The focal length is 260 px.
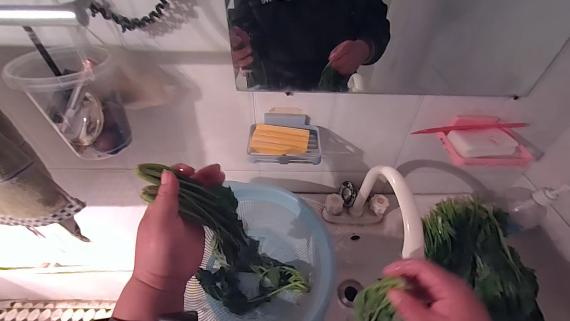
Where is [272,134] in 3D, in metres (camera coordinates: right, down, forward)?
(-0.022, -0.047, 0.457)

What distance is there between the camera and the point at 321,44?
762 mm

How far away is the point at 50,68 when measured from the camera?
1.217ft

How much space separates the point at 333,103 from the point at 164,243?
1.142 ft

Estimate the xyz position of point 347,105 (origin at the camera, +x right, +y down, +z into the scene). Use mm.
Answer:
(113, -99, 467)

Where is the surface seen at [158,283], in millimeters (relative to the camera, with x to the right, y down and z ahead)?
(-116, 113, 237)

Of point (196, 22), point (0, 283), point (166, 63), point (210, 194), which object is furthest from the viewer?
point (0, 283)

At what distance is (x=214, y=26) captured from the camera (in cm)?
37.2

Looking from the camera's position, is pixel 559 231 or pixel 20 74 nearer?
pixel 20 74

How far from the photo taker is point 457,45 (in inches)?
32.63

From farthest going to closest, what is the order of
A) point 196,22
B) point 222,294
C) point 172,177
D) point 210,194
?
point 222,294 > point 196,22 > point 210,194 > point 172,177

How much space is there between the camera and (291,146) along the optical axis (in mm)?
447

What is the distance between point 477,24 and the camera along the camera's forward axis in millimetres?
732

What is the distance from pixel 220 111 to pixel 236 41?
0.638 feet

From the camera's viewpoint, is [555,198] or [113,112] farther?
[555,198]

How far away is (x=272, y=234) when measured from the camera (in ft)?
1.886

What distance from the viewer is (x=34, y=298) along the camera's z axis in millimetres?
1199

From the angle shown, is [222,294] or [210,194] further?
[222,294]

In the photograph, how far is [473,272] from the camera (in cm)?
50.1

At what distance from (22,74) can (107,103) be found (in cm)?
9.3

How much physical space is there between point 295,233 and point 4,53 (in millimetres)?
636

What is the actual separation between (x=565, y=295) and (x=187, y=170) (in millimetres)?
725

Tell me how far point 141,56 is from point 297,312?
517 millimetres
